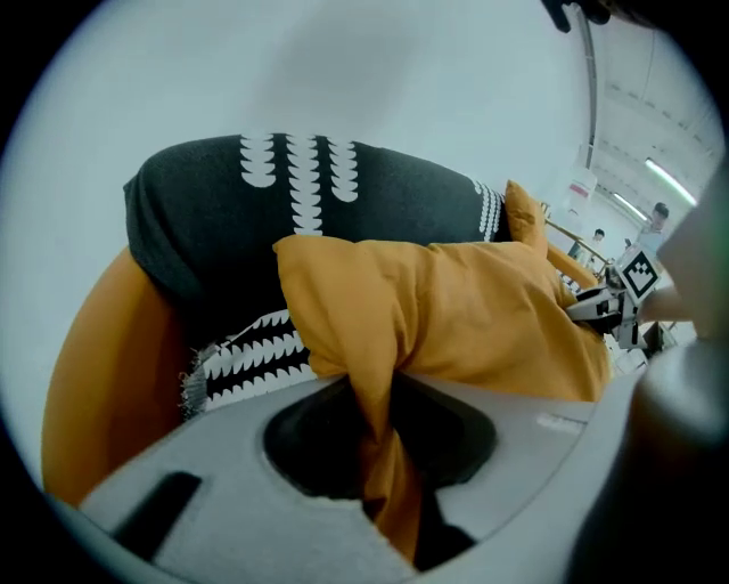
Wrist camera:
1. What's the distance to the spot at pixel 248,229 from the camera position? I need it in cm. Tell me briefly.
Relative to the camera, the spot at pixel 248,229 sits at a depth of 21.0 centimetres.
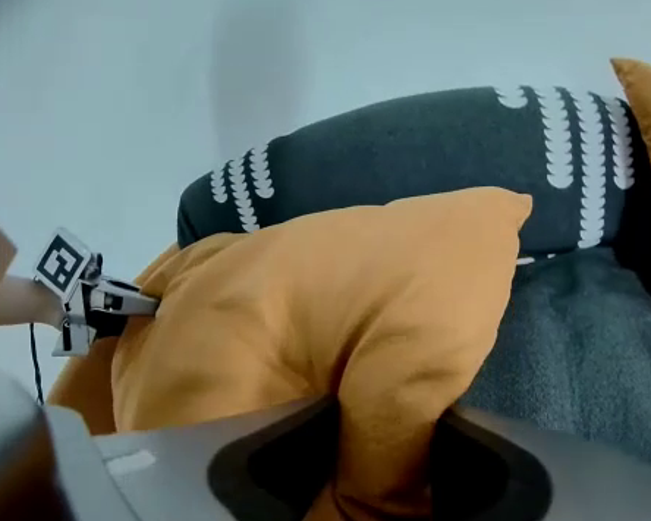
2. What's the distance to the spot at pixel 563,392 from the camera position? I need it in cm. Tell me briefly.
Relative to the camera, the spot at pixel 563,392 sits at a depth of 10.3 centimetres.
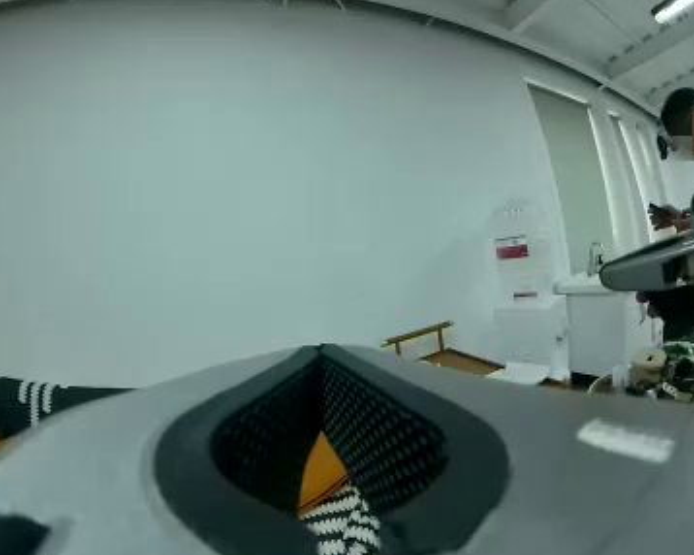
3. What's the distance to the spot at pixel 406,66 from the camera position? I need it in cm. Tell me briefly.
Relative to the camera, the spot at pixel 406,66 sits at a depth of 149.3 centimetres.
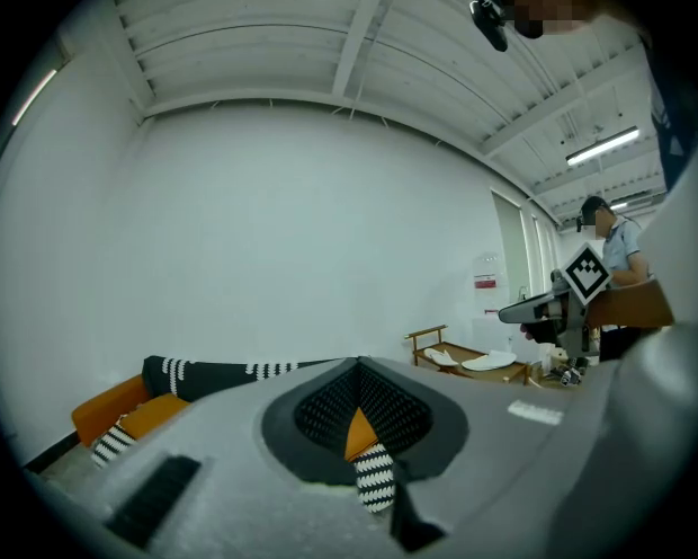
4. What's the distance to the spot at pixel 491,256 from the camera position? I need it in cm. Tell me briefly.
Relative to the camera, the spot at pixel 491,256 sits at a depth of 108.3 centimetres.
